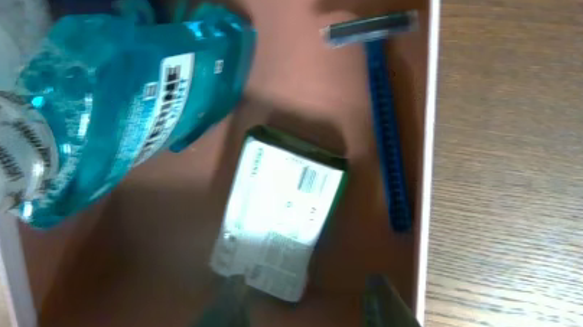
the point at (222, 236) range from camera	26.2 centimeters
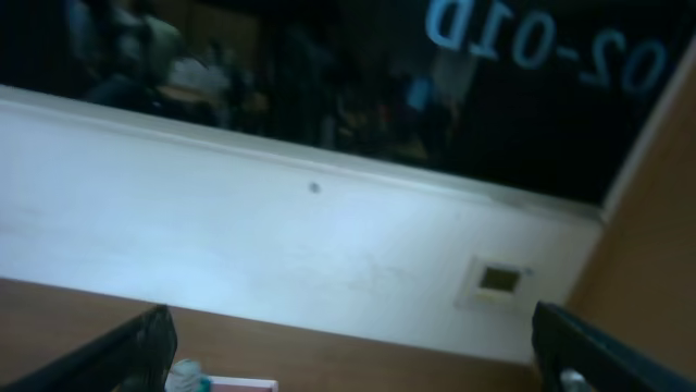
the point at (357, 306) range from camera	75.7 centimeters
